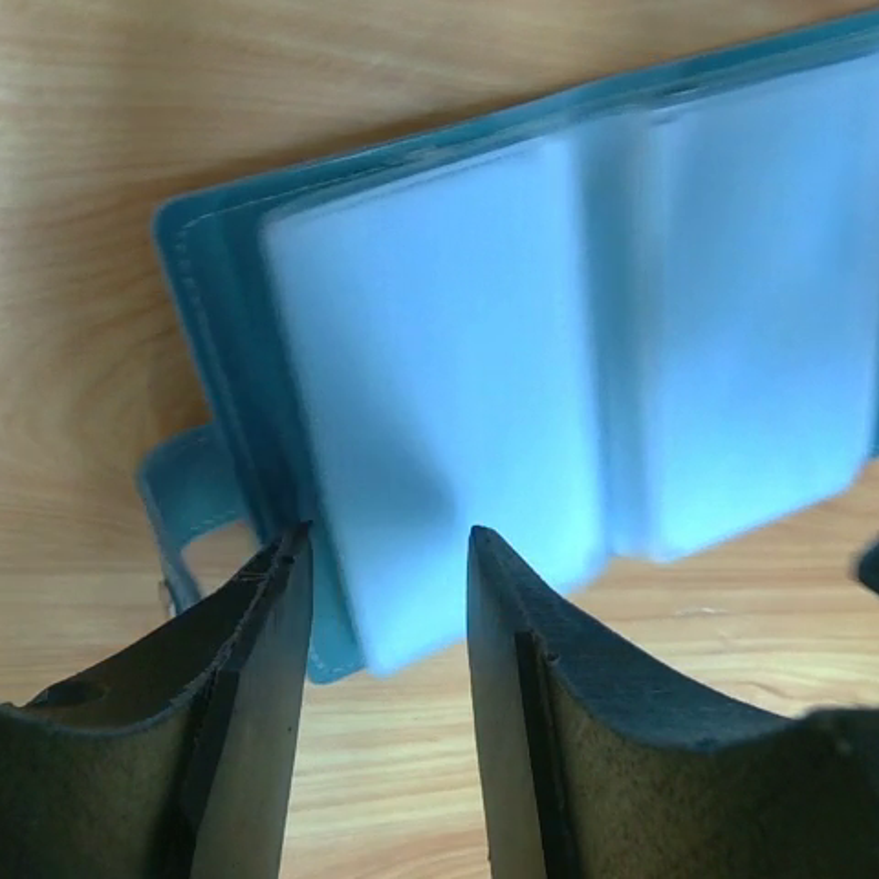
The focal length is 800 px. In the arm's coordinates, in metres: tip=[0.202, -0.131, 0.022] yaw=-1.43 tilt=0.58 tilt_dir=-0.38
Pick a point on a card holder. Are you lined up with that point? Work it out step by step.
Card holder: at (544, 312)
Where the gripper would land: (385, 536)
Error right in the image ≈ 0.031 m
Error up in the image ≈ 0.040 m
Image right, in the arm's axes = (cos(yaw), sin(yaw)) = (cos(-1.43), sin(-1.43)) = (0.140, -0.990)
Image up, in the arm's axes = (-sin(yaw), cos(yaw)) = (0.990, 0.140)
Move = error right × image right + error up × image up = 0.031 × (0.140, -0.990) + 0.040 × (0.990, 0.140) = (0.044, -0.025) m
Target = tip + move = (0.202, -0.131) + (0.044, -0.025) = (0.246, -0.156) m
Distance to move = √(0.044² + (-0.025)²) = 0.051 m
Lined up (within 0.02 m)? 0.051 ≥ 0.02, so no
